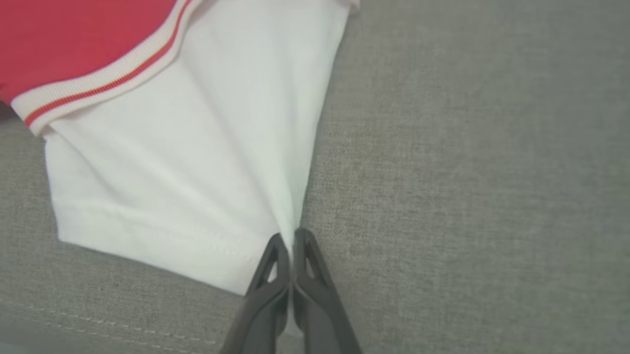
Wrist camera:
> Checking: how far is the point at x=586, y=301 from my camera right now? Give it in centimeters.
9.5 centimeters
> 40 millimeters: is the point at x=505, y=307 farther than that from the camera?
yep
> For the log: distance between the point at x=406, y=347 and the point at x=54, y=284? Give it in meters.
0.143 meters
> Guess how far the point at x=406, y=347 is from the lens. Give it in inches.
3.8 inches
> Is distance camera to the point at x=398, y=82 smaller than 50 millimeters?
nope
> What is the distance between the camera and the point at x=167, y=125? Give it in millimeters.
126 millimeters
